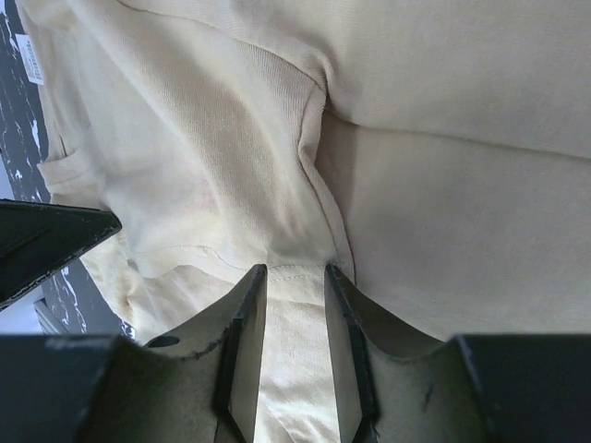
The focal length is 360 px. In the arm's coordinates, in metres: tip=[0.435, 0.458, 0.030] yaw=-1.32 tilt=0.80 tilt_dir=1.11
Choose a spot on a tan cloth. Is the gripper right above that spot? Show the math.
Tan cloth: at (290, 136)
Going straight down, the gripper lands at: (306, 265)
Error right in the picture ≈ -0.003 m
Error up in the picture ≈ 0.054 m
Picture right, in the arm's axes = (cos(yaw), sin(yaw)) = (cos(-1.32), sin(-1.32)) = (0.248, -0.969)
Picture up, in the arm's axes = (-sin(yaw), cos(yaw)) = (0.969, 0.248)
Move = error right × picture right + error up × picture up = -0.003 × (0.248, -0.969) + 0.054 × (0.969, 0.248) = (0.052, 0.016) m
Target = tip + move = (0.435, 0.458) + (0.052, 0.016) = (0.487, 0.474) m
Distance to move = √(0.052² + 0.016²) = 0.054 m
Lined up (within 0.02 m)? 0.054 ≥ 0.02, so no
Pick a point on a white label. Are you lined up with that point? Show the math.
White label: at (30, 60)
Going straight down, the gripper lands at: (306, 265)
Error right in the picture ≈ -0.247 m
Error up in the picture ≈ 0.090 m
Picture right, in the arm's axes = (cos(yaw), sin(yaw)) = (cos(-1.32), sin(-1.32)) = (0.248, -0.969)
Picture up, in the arm's axes = (-sin(yaw), cos(yaw)) = (0.969, 0.248)
Move = error right × picture right + error up × picture up = -0.247 × (0.248, -0.969) + 0.090 × (0.969, 0.248) = (0.026, 0.262) m
Target = tip + move = (0.435, 0.458) + (0.026, 0.262) = (0.461, 0.720) m
Distance to move = √(0.026² + 0.262²) = 0.263 m
Lined up (within 0.02 m)? 0.263 ≥ 0.02, so no
